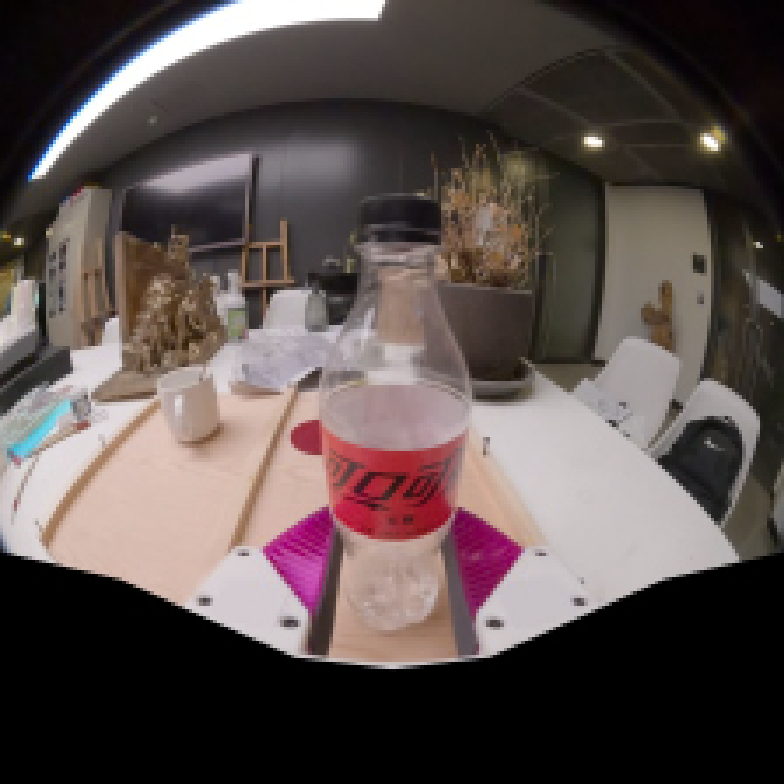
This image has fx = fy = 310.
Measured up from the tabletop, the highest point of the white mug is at 3.2 in.
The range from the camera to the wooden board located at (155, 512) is 9.0 in.
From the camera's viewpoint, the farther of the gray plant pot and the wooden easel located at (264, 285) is the wooden easel.
